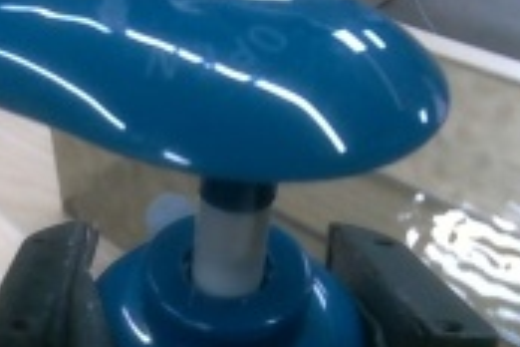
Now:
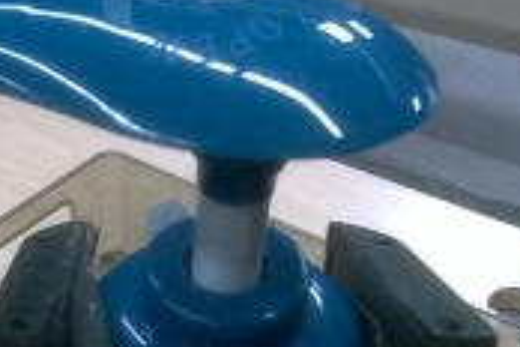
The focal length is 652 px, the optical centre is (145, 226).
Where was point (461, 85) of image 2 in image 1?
out of view
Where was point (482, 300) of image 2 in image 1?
out of view
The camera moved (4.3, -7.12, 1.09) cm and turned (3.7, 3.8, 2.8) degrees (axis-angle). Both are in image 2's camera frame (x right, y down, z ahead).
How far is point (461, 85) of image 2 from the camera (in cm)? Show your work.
Same point in image 1: out of view, so can't triangulate
Depth ≈ 192.7 cm
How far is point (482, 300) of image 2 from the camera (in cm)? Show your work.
Same point in image 1: out of view, so can't triangulate
Depth ≈ 38.7 cm
